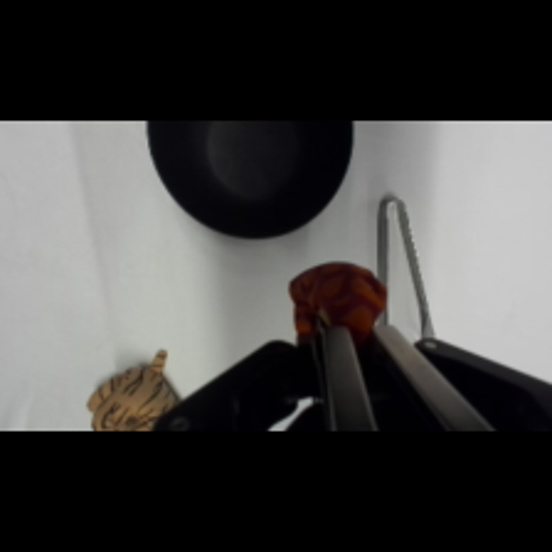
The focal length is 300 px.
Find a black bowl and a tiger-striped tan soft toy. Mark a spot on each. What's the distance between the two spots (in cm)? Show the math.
Black bowl: at (242, 178), depth ≈ 31.6 cm
Tiger-striped tan soft toy: at (134, 400), depth ≈ 31.0 cm
Offset in the image plane ≈ 25.9 cm
Depth offset = 31.6 - 31.0 = 0.6 cm
Total distance = √(offset in the image plane² + depth offset²) = √(25.9² + 0.6²) = 25.9 cm
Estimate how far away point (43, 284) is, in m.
0.331
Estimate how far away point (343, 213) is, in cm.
33.4
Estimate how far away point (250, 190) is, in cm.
31.9
